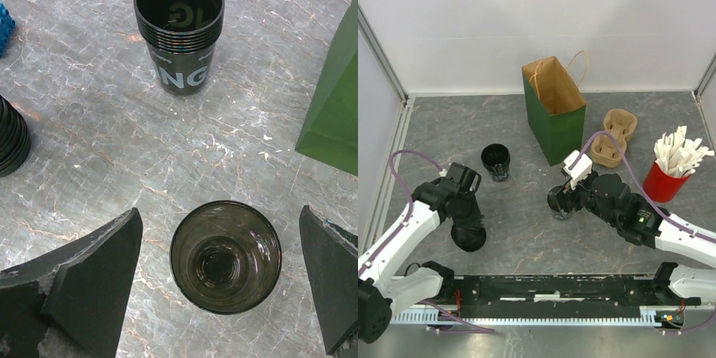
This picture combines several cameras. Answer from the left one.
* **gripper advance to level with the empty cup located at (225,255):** 2.8 in.
